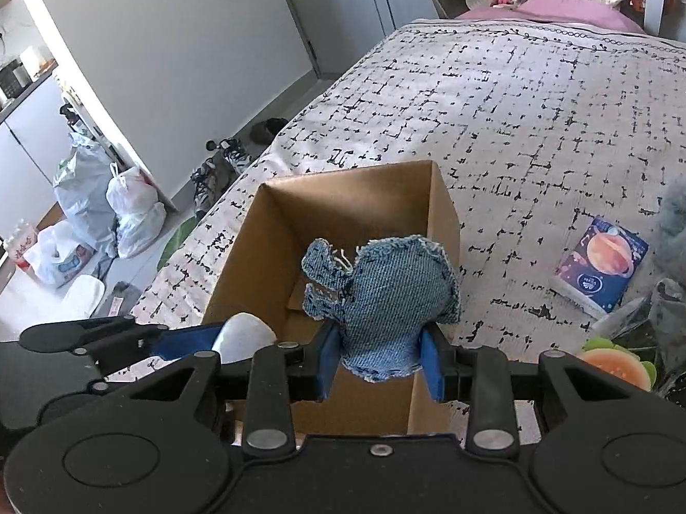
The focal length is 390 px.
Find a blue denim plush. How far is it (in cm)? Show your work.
Pixel: (400, 285)
Edges: (379, 239), (384, 380)
Size in pixels = √((384 - 379)² + (380 - 239)²) = 141 px
Real size ≈ 5.1 cm
Depth = focal length · real size / size in pixels = 390 · 5.1 / 141 = 14.1 cm
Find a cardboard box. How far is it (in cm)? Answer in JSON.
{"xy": [357, 206], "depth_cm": 31.5}
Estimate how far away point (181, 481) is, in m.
0.042
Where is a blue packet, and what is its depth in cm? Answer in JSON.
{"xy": [595, 274], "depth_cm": 24.8}
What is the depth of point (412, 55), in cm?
59.0
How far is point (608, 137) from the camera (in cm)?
35.7
